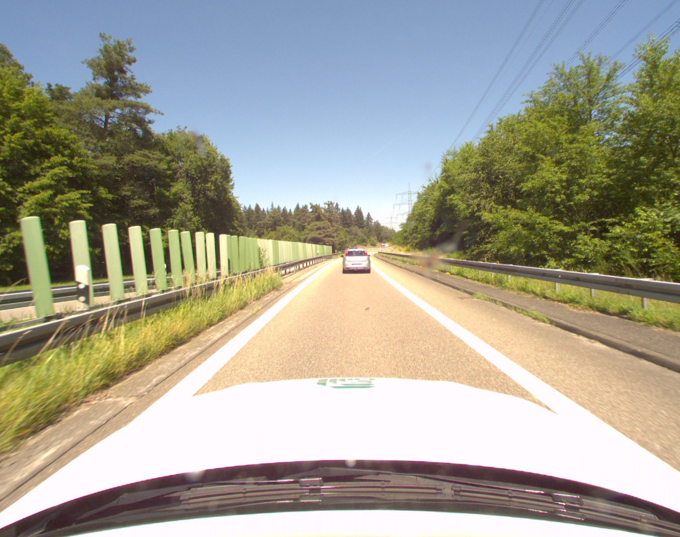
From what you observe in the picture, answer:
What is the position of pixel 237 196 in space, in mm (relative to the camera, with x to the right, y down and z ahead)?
(-11426, -7996, 39491)

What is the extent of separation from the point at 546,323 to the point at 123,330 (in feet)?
23.9

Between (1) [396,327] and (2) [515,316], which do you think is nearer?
(1) [396,327]

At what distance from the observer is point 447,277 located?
1572cm

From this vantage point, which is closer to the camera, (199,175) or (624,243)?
(624,243)

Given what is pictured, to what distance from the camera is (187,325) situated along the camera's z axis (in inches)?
239

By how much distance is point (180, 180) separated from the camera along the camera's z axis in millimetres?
36153

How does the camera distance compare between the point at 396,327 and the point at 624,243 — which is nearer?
the point at 396,327

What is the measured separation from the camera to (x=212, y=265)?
31.5ft

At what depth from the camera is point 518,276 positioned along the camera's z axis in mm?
11765

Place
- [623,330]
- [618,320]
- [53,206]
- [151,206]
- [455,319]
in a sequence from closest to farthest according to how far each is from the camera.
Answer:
1. [623,330]
2. [618,320]
3. [455,319]
4. [53,206]
5. [151,206]

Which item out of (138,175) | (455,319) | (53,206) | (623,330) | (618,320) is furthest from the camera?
(138,175)

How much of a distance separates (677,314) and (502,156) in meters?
18.5

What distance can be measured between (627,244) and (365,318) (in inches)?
428

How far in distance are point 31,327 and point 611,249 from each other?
17.6 meters

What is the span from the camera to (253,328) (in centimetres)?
708

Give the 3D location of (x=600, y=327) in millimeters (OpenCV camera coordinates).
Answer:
(4281, 941, 5937)

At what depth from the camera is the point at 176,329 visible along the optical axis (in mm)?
5644

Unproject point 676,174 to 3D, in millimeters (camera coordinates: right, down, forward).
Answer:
(11601, -3240, 12101)

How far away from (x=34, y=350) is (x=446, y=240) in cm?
4502

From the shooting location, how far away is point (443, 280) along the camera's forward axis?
14.7 m

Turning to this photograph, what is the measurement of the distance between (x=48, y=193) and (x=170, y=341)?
82.9 feet

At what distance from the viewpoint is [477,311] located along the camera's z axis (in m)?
8.54
